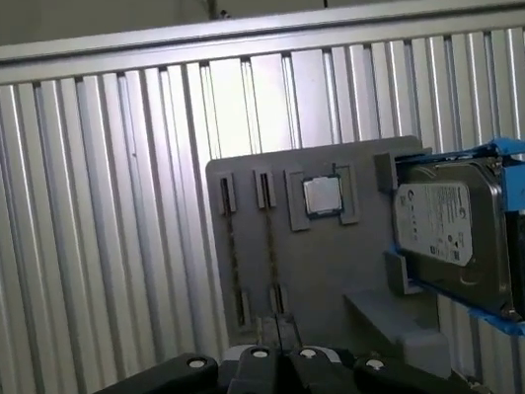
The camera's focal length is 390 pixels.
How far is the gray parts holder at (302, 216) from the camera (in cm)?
35.6
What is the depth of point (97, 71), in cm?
36.4
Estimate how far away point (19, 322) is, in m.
0.37
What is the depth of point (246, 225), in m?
0.37
